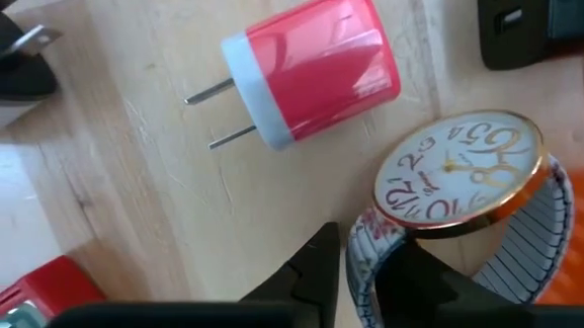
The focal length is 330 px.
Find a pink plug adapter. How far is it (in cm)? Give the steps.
Pixel: (303, 66)
Opposite edges: (264, 21), (314, 133)
Size in pixels = √((314 - 264)² + (133 - 21)²) = 123 px
Physical size ≈ 2.6 cm
Depth = focal length × physical size / size in pixels = 330 × 2.6 / 123 = 7.0 cm
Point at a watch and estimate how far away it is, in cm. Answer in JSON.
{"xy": [461, 178], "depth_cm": 7.8}
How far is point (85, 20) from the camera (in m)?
0.095
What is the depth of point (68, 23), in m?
0.095
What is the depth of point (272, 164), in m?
0.103
